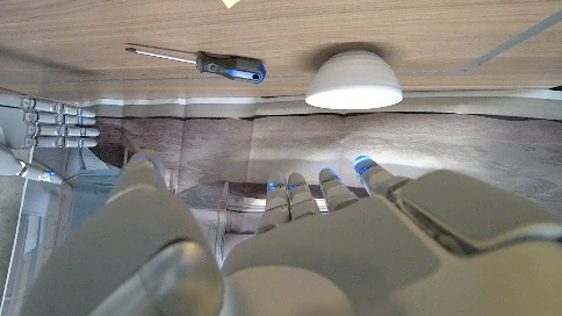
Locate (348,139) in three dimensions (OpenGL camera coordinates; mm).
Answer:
(154, 39, -608)

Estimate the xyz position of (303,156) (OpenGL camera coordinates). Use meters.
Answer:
(0.052, 0.004, -0.628)

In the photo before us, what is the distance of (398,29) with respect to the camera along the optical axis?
0.315 metres

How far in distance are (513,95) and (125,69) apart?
0.797 metres

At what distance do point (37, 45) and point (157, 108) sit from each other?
1.270ft

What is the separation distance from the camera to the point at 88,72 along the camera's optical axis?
51.8cm

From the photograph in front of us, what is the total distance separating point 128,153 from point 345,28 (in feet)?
2.438

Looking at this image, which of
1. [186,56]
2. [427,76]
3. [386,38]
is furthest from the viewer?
[427,76]

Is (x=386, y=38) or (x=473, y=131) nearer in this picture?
(x=386, y=38)

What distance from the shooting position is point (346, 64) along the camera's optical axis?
1.163 feet

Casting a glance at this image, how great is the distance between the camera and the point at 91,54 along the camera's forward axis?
16.14 inches

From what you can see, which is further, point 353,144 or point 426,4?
point 353,144

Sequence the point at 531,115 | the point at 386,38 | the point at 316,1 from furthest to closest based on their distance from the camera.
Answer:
1. the point at 531,115
2. the point at 386,38
3. the point at 316,1

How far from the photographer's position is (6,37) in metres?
0.348

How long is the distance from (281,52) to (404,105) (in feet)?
1.127

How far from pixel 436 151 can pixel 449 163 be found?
3.5 cm

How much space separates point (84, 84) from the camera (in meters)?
0.609

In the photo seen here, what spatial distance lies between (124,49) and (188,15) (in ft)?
0.573

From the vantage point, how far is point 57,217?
2.780 feet

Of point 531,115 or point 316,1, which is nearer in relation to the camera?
point 316,1

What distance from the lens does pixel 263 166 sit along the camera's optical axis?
651mm

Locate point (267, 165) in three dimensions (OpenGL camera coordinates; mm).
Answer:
(-36, -17, -648)

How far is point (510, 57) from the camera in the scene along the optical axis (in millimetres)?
400
